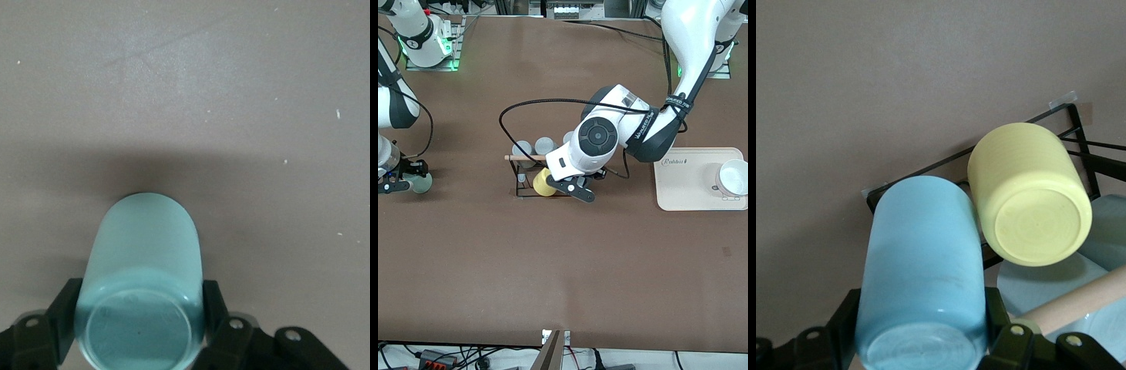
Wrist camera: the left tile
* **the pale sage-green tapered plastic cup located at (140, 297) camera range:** 5 in
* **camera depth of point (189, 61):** 7 in
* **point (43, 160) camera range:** 7 in
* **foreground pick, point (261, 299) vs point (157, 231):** point (157, 231)
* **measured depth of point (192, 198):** 8 in
